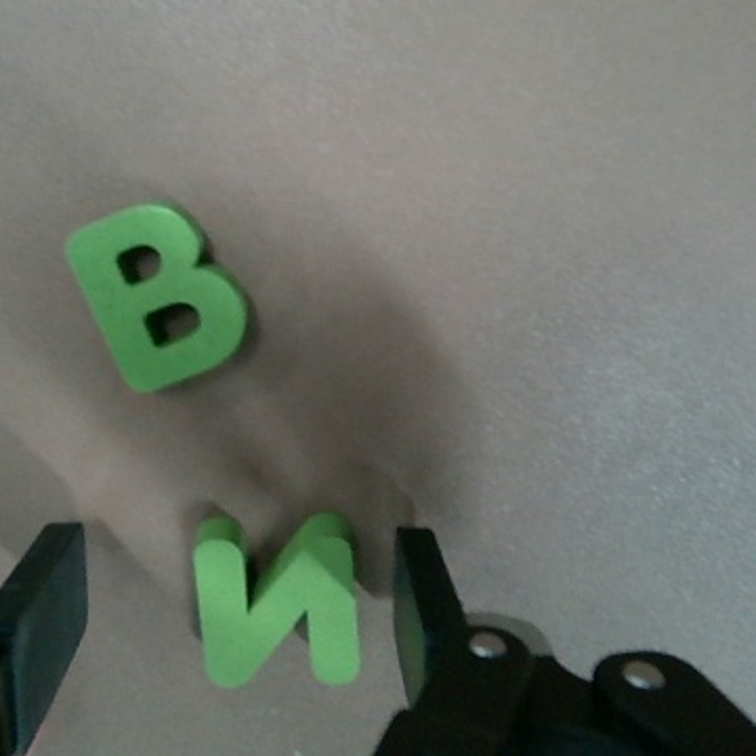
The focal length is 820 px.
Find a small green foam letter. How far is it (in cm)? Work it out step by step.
Position in the image: (307, 586)
Opposite edges: (197, 603), (355, 597)
Size in pixels = sqrt((355 - 197)^2 + (603 - 597)^2) = 158 px
Actual size: about 2.9 cm
Distance from the camera = focal length * actual size / size in pixels = 820 * 2.9 / 158 = 15.1 cm
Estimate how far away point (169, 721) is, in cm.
16.7
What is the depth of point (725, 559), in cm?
15.3
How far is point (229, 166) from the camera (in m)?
0.142
